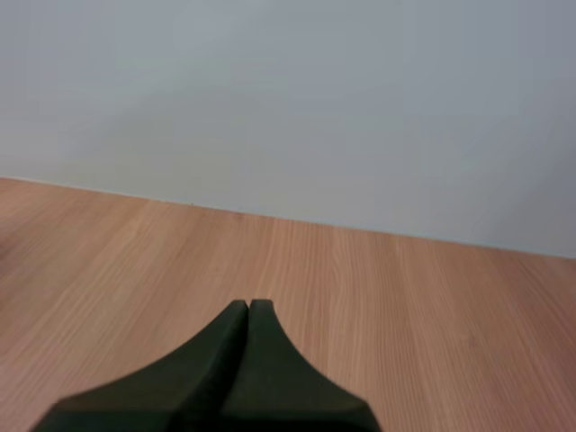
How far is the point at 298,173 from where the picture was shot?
450 millimetres

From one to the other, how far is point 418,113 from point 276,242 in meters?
0.23

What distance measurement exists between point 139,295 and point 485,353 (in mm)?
346

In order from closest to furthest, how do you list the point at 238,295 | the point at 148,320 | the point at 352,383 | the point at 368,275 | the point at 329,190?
1. the point at 352,383
2. the point at 148,320
3. the point at 238,295
4. the point at 368,275
5. the point at 329,190

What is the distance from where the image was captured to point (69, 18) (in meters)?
0.37

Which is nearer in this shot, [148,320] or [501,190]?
[148,320]

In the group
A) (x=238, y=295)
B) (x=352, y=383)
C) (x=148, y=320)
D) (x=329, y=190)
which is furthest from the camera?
(x=329, y=190)

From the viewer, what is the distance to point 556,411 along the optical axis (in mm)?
291

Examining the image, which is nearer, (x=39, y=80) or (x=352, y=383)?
(x=352, y=383)

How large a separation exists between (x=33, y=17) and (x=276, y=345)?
0.48 metres

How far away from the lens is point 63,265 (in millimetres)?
377

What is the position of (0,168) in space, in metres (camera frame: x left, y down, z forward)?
(0.426, -0.075, 0.508)

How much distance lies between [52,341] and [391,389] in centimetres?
29.6

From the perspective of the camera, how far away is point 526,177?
1.371ft

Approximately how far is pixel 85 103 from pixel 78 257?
193 mm

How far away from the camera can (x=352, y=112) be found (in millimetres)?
398

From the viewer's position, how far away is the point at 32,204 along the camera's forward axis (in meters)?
0.46

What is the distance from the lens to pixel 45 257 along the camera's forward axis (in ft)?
1.26

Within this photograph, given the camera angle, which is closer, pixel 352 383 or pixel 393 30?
pixel 352 383

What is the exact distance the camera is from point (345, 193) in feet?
1.51

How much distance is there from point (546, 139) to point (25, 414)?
1.810 feet

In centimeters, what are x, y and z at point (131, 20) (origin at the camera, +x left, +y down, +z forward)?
(16.9, -21.3, 36.8)

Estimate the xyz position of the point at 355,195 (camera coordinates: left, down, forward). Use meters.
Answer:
(-0.086, -0.031, 0.460)
